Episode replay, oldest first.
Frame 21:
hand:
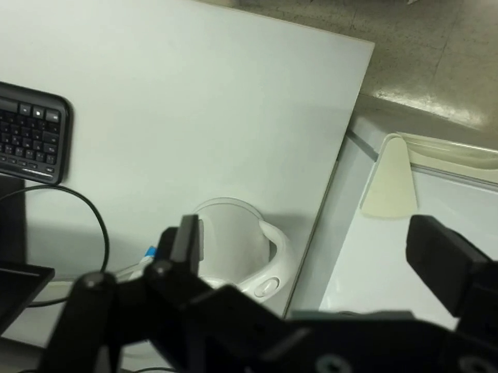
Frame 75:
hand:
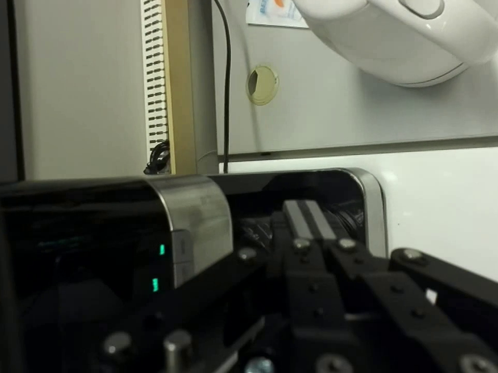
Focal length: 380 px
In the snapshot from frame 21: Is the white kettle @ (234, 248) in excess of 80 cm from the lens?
No
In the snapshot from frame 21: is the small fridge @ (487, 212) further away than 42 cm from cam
Yes
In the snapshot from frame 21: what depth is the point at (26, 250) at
76.9 cm
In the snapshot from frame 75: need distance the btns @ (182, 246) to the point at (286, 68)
51.6 cm
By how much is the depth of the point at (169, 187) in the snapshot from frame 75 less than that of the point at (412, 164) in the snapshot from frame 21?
33.6 cm
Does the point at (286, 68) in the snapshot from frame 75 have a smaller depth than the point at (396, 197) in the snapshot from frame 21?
No
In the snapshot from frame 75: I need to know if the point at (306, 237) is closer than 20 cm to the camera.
Yes
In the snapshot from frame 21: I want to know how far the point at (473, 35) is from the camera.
136.8 cm
